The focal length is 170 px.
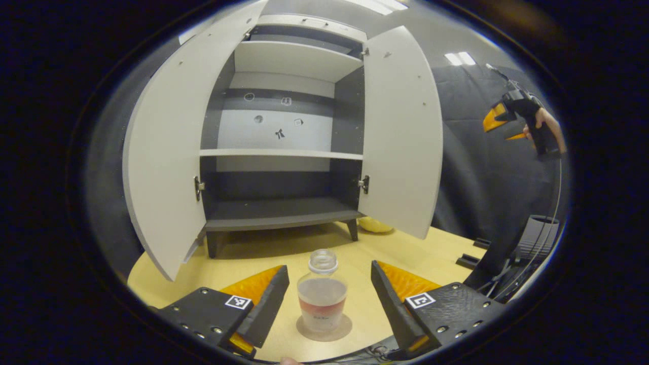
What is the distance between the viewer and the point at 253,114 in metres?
0.550

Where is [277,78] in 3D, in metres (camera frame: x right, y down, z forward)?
(-0.203, -0.530, 0.539)

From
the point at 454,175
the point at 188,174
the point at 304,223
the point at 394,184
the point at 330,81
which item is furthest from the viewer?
the point at 454,175

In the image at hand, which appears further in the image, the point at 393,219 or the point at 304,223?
the point at 304,223

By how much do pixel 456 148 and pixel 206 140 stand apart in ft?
4.727

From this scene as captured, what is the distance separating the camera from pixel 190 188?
0.250 meters

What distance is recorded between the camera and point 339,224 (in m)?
0.658

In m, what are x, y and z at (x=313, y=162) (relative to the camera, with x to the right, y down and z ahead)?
(-0.046, -0.111, 0.696)

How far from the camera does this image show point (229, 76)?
1.337ft

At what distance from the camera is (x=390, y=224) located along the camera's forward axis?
382 mm

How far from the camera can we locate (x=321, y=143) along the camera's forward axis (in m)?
0.700

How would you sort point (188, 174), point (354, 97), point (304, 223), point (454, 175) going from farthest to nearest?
point (454, 175), point (354, 97), point (304, 223), point (188, 174)

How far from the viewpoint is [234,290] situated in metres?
0.081

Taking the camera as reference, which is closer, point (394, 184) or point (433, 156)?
point (433, 156)

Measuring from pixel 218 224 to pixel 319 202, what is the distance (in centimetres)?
37.5

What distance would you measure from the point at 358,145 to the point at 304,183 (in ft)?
1.003

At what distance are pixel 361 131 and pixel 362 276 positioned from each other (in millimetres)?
494

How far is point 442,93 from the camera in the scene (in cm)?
86.4

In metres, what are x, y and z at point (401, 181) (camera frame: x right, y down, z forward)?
(0.185, -0.010, 0.352)

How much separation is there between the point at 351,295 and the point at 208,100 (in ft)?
2.068

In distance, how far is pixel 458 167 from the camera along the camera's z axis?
0.887 m

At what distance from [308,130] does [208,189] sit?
477 millimetres
